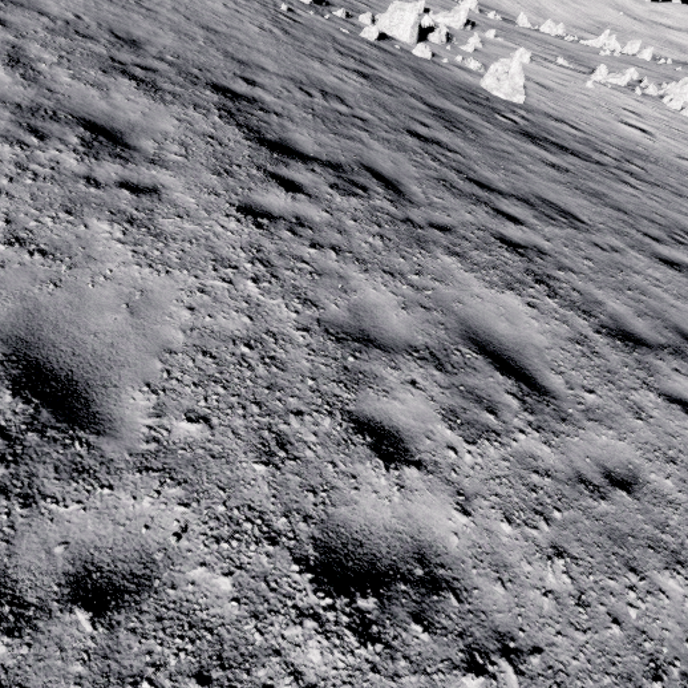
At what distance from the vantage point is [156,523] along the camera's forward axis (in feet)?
8.27

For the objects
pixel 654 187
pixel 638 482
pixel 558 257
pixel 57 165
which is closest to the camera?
pixel 638 482

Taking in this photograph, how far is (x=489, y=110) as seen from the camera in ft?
43.5

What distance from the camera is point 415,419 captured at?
3.66 meters

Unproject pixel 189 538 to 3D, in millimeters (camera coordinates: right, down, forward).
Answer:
(-903, 1138, 2519)

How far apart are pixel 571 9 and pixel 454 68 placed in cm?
8518

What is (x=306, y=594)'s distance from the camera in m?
2.49

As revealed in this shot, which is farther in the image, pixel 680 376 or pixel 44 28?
pixel 44 28

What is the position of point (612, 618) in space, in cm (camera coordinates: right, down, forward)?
(186, 190, 293)

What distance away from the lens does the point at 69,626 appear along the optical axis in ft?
6.91

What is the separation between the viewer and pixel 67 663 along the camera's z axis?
201cm

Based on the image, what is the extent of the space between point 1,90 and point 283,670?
7.08 metres

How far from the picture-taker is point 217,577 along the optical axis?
95.4 inches

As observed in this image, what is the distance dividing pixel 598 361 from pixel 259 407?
4.21 metres

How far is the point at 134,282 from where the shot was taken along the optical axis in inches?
150

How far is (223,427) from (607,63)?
125 feet

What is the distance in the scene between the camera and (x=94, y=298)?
3552 millimetres

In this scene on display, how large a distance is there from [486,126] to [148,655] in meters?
13.3

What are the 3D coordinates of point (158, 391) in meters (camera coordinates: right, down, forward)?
(-1.35, 0.34, 3.13)

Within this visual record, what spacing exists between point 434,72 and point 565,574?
16641mm

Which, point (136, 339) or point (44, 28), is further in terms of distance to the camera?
point (44, 28)

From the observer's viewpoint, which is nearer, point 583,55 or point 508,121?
point 508,121

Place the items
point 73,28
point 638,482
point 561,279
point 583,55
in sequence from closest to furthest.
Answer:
point 638,482 < point 561,279 < point 73,28 < point 583,55
